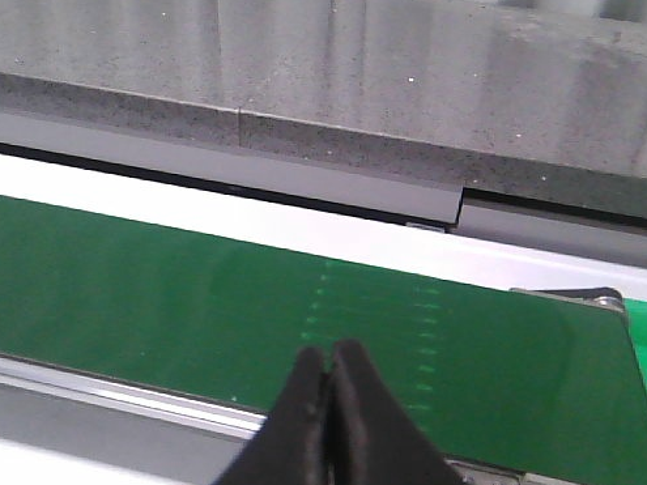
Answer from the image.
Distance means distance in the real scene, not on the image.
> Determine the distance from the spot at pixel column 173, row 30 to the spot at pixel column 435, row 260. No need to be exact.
roughly 18 inches
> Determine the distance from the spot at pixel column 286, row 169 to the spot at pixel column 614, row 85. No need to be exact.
roughly 16 inches
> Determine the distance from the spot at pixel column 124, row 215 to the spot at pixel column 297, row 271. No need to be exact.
roughly 10 inches
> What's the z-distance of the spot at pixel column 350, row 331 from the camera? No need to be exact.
roughly 15 inches
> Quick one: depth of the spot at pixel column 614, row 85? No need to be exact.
roughly 30 inches
